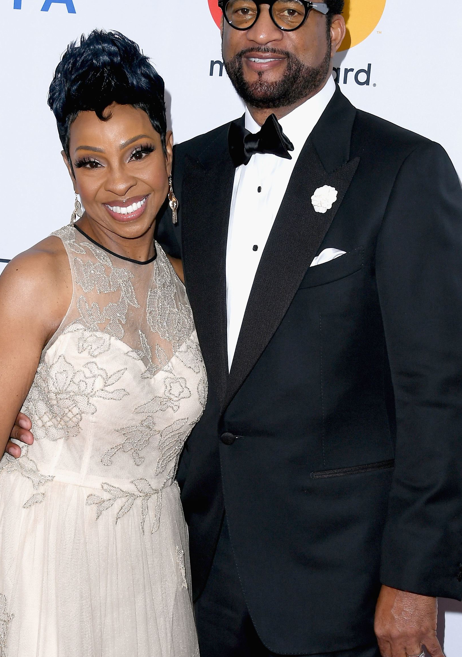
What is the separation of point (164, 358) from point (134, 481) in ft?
0.85

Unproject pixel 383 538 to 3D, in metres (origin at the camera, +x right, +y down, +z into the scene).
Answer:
(0.30, 0.42, 1.66)

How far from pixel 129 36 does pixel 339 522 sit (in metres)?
1.41

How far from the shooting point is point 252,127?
6.23 feet

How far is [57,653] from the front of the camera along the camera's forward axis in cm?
157

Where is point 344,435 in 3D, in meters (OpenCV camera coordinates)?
(0.23, 0.22, 1.71)

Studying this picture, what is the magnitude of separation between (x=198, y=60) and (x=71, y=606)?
4.79 feet

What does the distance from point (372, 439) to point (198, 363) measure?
0.39 metres

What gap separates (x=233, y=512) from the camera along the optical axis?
176 centimetres

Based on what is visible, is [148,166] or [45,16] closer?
[148,166]

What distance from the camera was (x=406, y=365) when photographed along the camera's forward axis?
1.62 m

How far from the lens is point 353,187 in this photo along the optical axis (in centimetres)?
170

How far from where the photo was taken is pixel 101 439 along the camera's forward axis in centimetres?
164

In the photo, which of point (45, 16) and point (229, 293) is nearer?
point (229, 293)

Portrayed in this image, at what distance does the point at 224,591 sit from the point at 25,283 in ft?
2.72

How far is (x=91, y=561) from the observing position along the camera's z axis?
5.33ft

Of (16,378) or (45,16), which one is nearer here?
(16,378)

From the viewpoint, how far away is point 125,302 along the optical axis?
5.56ft

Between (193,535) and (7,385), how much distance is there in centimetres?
60

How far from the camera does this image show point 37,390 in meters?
1.65

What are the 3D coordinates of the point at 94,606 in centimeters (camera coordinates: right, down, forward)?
(-27, 55, 162)
